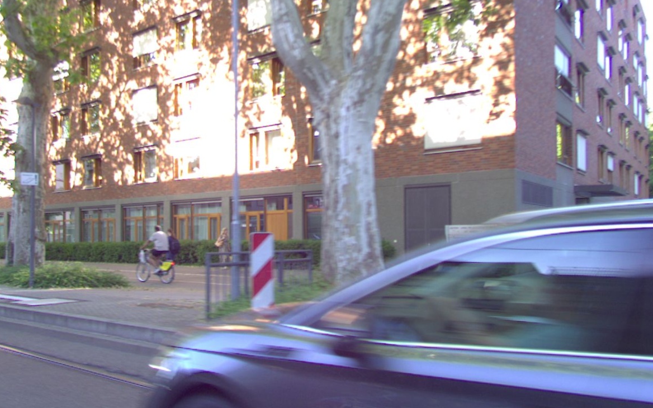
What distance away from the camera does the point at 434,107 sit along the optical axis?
20097 mm

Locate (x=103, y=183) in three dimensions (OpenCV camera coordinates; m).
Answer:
(-12.72, -1.15, 30.73)

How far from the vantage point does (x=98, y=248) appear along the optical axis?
91.6ft

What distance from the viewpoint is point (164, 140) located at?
91.8 feet

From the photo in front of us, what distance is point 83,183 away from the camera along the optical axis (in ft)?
105

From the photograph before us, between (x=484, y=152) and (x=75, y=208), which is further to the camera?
(x=75, y=208)

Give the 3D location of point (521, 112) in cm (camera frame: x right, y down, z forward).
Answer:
(634, -292, 1937)

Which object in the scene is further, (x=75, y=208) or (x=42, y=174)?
(x=75, y=208)

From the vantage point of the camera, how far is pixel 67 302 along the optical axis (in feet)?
33.3

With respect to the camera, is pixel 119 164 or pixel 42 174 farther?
pixel 119 164

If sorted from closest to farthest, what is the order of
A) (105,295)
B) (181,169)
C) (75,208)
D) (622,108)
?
(105,295), (181,169), (75,208), (622,108)

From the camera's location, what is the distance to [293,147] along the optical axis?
77.0ft

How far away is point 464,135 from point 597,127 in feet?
52.9

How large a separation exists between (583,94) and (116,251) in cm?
2429

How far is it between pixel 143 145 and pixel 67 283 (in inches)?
657

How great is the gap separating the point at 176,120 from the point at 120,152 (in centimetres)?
468

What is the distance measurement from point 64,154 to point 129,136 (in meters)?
6.42

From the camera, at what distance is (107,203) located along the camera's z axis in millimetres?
30436

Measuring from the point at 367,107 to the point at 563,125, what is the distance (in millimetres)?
19650

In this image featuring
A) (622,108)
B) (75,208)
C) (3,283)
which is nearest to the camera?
(3,283)

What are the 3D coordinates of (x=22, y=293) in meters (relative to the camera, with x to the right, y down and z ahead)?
(-7.13, 2.04, 12.35)

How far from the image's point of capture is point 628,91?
44168 millimetres

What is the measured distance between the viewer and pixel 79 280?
44.5 feet
